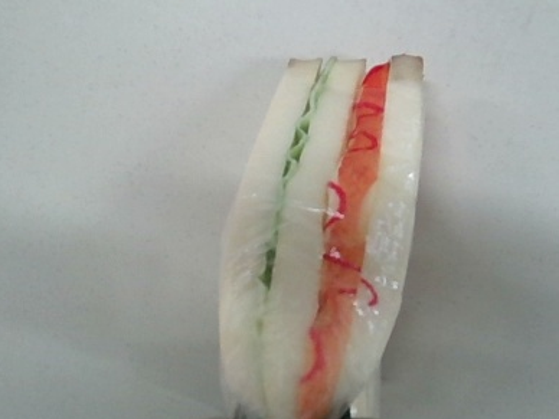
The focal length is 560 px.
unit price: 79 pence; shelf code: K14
How far is the surface at (455, 104) from me, looking through this camera? Use a full sentence.
Answer:
The distance between the lens and the surface at (455, 104) is 205 mm.
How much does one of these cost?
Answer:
One costs 79 pence.
Need depth of the spot at pixel (65, 151) from the camera. Use a full sentence.
Answer:
The distance from the camera to the spot at pixel (65, 151) comes out to 229 mm.
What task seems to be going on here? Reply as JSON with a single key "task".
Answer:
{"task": "picking up or holding a wrapped sandwich"}
how far between the surface at (359, 16) and the surface at (444, 197)
Use a full sentence.
Answer:
In the real scene, the surface at (359, 16) and the surface at (444, 197) are separated by 76 mm, point to point.
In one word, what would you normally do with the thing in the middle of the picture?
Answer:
Eat
Roughly how far is the sandwich at pixel (324, 251) from the surface at (162, 12) in the actual scene? Use a full sentence.
Answer:
Between the sandwich at pixel (324, 251) and the surface at (162, 12), the distance is 127 mm.
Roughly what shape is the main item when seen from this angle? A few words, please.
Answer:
Tall and narrow, with layers
